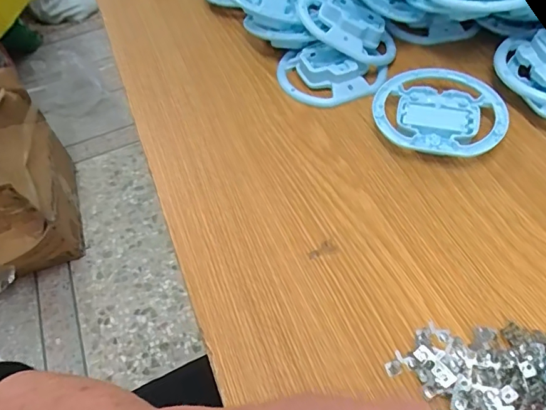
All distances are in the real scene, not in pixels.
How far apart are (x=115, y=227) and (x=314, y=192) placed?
1128 mm

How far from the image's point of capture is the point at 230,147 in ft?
1.324

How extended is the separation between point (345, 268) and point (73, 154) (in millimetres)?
1618

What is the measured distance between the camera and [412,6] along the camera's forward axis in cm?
43.9

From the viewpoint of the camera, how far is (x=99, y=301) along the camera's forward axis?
119.9cm

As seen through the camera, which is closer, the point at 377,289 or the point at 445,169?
the point at 377,289

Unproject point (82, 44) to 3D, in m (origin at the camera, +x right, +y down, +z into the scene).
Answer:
(-1.052, -0.885, 2.561)

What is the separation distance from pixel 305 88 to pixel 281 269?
0.196 meters

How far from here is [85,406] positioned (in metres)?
0.197

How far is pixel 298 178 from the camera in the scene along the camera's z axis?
0.374 meters

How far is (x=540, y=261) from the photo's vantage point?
1.031ft

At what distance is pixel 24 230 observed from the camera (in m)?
1.133

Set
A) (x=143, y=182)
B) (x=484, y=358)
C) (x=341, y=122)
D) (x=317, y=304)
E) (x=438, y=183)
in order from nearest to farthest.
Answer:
(x=484, y=358)
(x=317, y=304)
(x=438, y=183)
(x=341, y=122)
(x=143, y=182)

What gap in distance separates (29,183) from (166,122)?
3.156 ft

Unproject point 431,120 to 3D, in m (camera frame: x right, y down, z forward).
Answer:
(0.133, -0.071, 0.389)

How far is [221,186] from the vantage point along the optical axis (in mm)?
373

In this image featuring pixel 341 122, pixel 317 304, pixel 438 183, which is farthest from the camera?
pixel 341 122

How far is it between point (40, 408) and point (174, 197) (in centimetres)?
19.9

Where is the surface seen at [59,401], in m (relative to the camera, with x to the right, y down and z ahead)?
(-0.093, 0.085, 0.201)

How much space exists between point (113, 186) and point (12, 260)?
1.408ft

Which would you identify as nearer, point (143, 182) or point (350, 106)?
point (350, 106)

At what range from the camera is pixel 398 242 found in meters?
0.330
